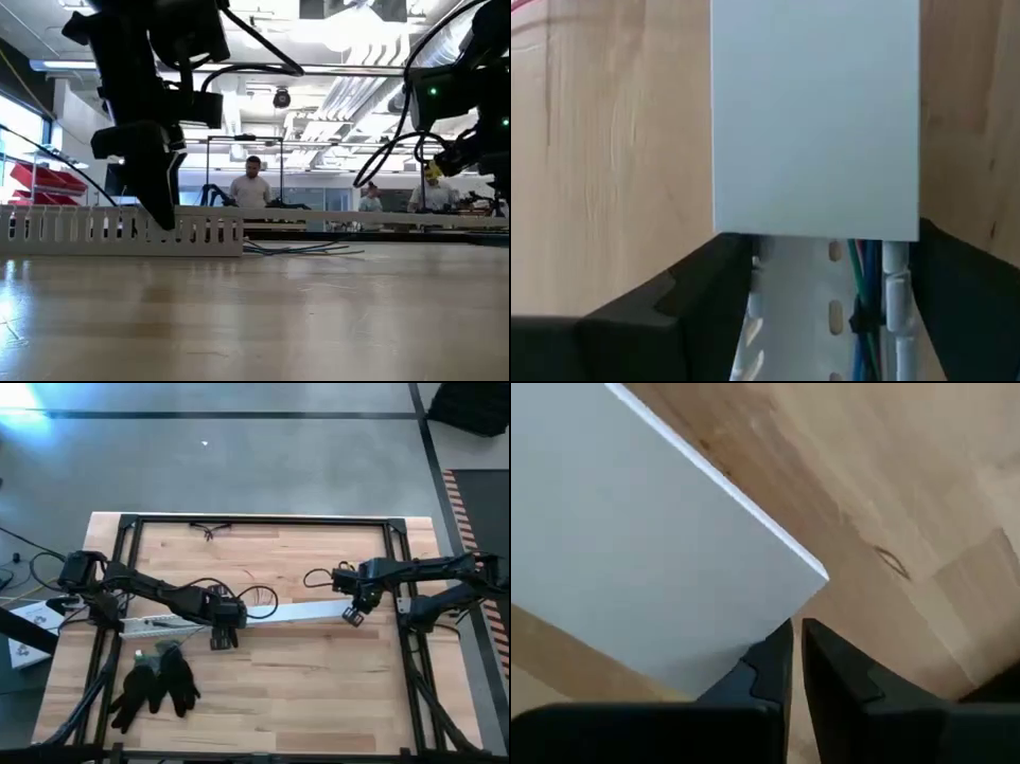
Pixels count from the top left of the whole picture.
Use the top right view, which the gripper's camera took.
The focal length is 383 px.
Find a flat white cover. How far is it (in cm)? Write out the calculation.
Position in the image: (814, 98)
Edges: (712, 99), (919, 99)
Size in the image = 919 - 712 = 207 px
Physical size ≈ 4.8 cm
Distance = focal length · physical size / size in the image = 383 · 4.8 / 207 = 8.9 cm
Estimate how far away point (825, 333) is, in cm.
11.2
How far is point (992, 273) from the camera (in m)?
0.072
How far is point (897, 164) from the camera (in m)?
0.087
